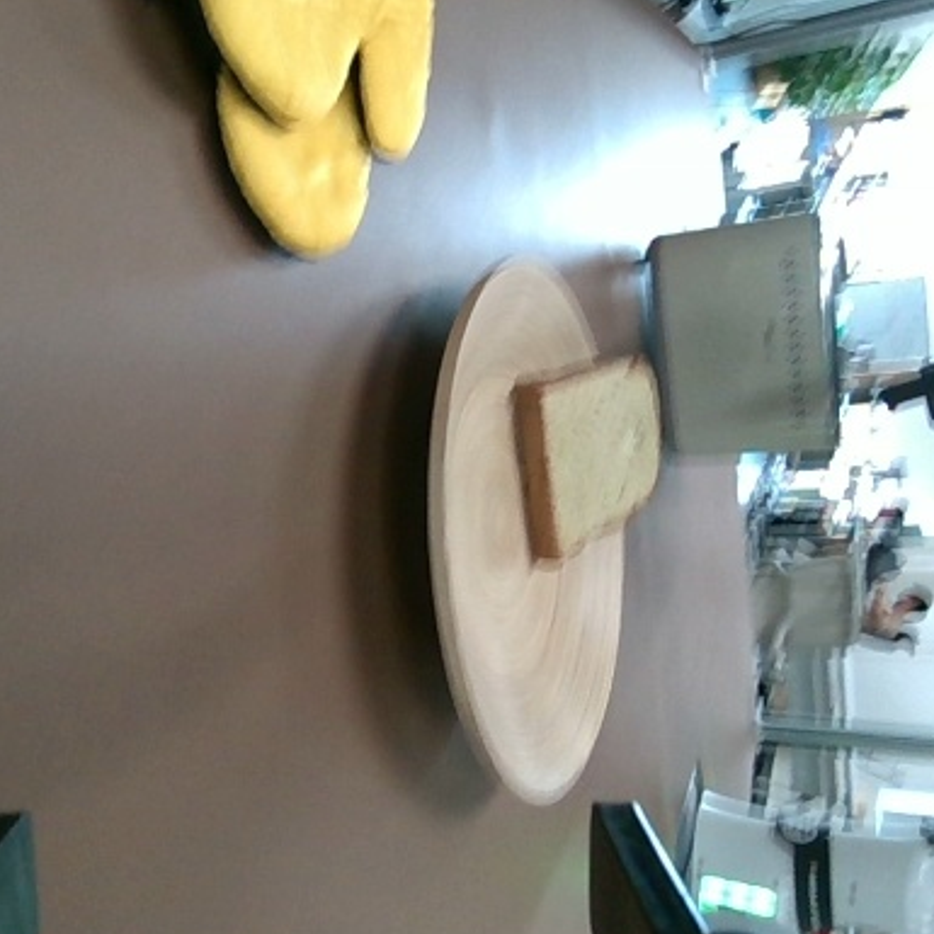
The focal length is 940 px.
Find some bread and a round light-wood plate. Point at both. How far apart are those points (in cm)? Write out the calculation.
Bread: at (588, 423), depth ~ 59.1 cm
Round light-wood plate: at (527, 629), depth ~ 55.4 cm
Offset in the image plane ~ 13.1 cm
Depth offset = 59.1 - 55.4 = 3.7 cm
Straight-line distance = sqrt(offset in the image plane**2 + depth offset**2) = sqrt(13.1**2 + 3.7**2) = 13.6 cm
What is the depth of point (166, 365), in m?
0.323
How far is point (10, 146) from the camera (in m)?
0.268
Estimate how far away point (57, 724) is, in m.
0.274
